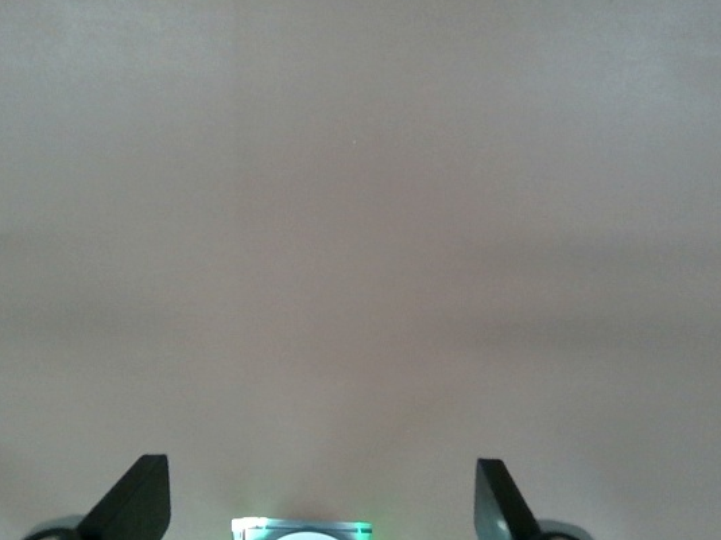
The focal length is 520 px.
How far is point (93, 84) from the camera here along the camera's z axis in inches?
21.91

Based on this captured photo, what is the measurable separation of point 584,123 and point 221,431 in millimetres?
582

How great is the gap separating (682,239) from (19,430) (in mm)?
873

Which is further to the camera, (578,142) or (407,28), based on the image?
(578,142)

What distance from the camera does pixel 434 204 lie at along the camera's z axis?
598mm

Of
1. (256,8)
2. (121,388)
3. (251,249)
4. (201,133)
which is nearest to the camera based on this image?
(256,8)

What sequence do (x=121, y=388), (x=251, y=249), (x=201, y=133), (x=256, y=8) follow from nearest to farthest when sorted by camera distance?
(x=256, y=8), (x=201, y=133), (x=251, y=249), (x=121, y=388)

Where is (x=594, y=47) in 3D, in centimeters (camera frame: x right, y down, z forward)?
(24.8, -23.5, 55.0)

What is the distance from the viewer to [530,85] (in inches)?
22.10

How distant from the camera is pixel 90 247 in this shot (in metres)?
0.609

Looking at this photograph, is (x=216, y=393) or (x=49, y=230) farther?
(x=216, y=393)

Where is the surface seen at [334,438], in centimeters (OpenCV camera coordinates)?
(-3.4, 22.4, 69.0)

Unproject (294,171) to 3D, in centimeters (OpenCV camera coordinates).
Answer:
(-7.4, -11.0, 58.6)

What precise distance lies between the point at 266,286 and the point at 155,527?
0.494m

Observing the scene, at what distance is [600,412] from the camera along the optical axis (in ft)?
2.237

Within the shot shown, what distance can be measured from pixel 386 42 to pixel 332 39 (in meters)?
0.056

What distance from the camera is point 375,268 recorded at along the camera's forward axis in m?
0.620

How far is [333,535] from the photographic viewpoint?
2.419 feet

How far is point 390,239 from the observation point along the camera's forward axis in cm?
61.0

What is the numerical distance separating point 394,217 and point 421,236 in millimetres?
39

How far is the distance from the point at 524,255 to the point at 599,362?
180 mm

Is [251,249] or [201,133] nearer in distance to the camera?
[201,133]

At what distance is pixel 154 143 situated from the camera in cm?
57.6
